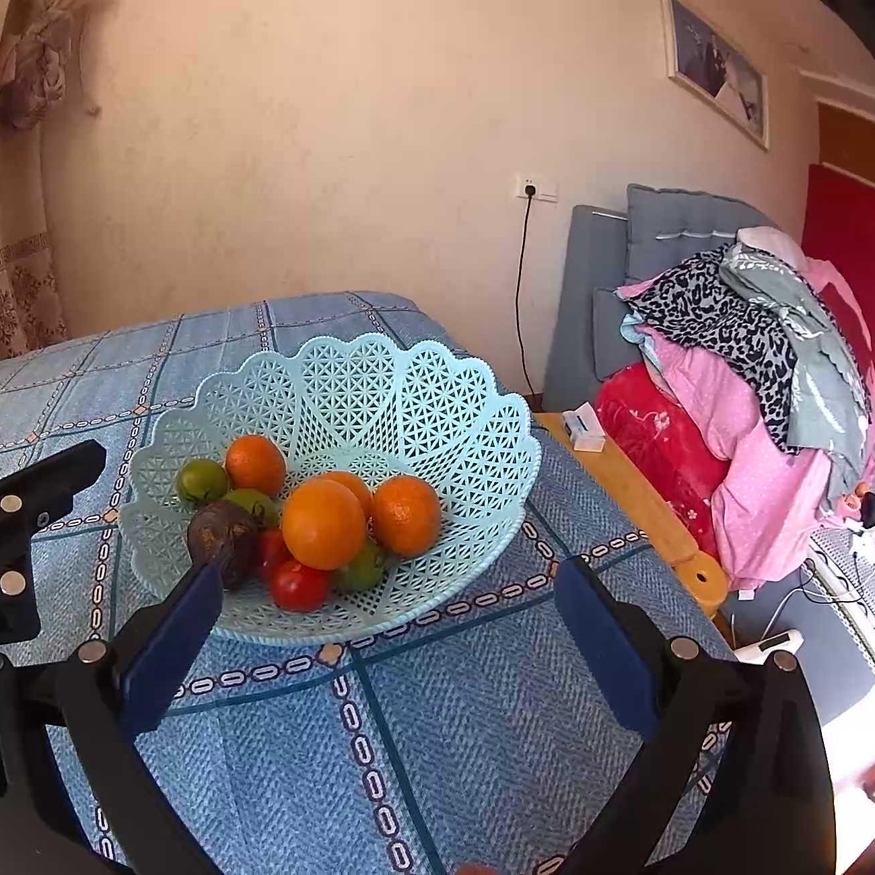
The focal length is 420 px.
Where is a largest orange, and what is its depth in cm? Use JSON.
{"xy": [322, 521], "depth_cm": 15.9}
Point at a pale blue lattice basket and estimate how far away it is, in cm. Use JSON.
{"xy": [371, 408], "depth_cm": 28.5}
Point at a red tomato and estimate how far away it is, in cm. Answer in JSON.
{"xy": [299, 587], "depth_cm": 16.5}
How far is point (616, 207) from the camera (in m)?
1.240
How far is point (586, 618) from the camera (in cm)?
8.6
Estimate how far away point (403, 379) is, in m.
0.278
